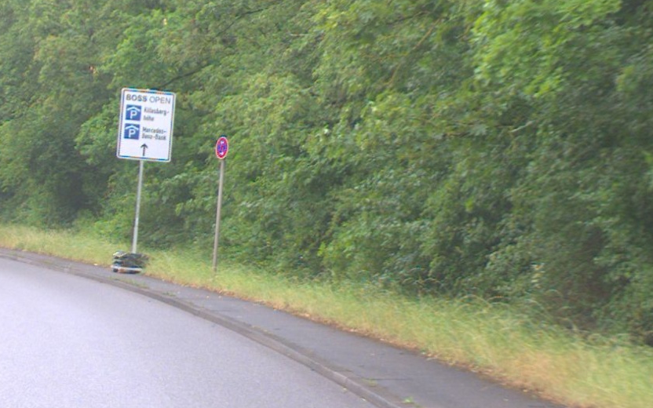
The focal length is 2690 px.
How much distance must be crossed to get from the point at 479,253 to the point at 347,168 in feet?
44.2

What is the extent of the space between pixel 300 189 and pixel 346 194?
8.57 feet

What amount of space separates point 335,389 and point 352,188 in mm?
29645

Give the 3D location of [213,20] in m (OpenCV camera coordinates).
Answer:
(-2.78, -4.46, 65.92)

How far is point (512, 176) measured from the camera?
38.4 meters

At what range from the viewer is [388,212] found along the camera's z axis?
43554 mm

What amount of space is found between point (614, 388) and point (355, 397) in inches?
116

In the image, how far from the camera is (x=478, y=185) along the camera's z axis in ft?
130

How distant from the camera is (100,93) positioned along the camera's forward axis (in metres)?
76.3

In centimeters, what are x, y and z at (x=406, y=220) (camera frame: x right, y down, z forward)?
(127, 26, 4269)

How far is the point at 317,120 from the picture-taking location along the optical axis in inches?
2142

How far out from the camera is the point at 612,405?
2015 centimetres

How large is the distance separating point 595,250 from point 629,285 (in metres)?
0.61

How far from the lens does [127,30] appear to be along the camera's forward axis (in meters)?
76.6

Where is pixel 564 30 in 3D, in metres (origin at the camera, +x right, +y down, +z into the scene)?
(1.88, -1.36, 21.32)

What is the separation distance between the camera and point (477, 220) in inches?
1563

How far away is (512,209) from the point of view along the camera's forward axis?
128 ft
